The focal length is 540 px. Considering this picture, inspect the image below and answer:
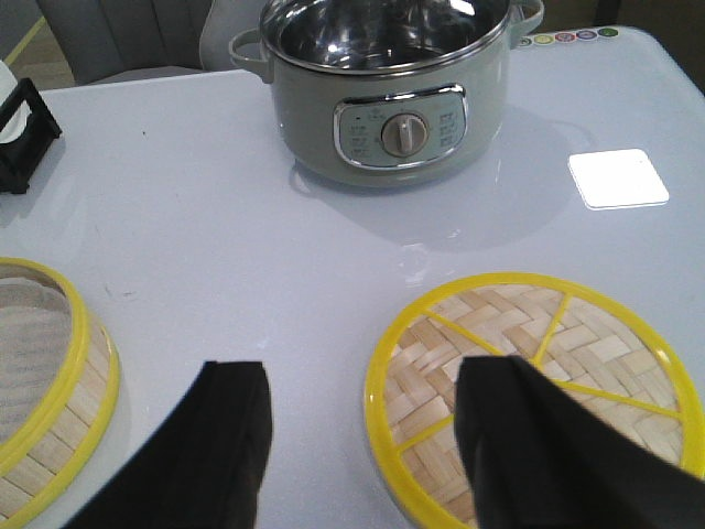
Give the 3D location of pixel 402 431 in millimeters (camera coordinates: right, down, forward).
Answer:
(36, 119, 362)

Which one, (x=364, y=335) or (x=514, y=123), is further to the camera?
(x=514, y=123)

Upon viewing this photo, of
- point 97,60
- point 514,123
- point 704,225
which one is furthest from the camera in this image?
point 97,60

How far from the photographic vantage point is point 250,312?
0.473 metres

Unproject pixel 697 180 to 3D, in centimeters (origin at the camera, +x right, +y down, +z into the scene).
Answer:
(33.6, -6.9, 52.8)

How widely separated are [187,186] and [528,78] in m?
0.433

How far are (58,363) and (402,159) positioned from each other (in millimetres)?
330

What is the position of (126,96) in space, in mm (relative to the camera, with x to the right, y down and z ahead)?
(-305, -213, 749)

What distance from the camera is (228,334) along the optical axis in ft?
1.509

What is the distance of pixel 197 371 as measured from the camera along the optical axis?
0.443 meters

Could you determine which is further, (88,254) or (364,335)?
(88,254)

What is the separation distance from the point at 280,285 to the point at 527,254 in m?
0.224

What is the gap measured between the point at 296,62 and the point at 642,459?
0.454 m

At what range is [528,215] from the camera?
20.43 inches

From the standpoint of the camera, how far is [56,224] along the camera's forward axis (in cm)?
58.1

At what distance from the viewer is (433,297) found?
43.9 centimetres

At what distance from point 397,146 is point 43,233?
381 millimetres

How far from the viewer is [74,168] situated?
2.121ft

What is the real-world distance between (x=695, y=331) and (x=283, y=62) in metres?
0.402

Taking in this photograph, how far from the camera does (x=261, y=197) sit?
1.892 ft

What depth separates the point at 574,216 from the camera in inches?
20.14

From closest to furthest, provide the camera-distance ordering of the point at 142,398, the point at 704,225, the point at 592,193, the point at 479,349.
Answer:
1. the point at 479,349
2. the point at 142,398
3. the point at 704,225
4. the point at 592,193

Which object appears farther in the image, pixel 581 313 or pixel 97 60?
pixel 97 60
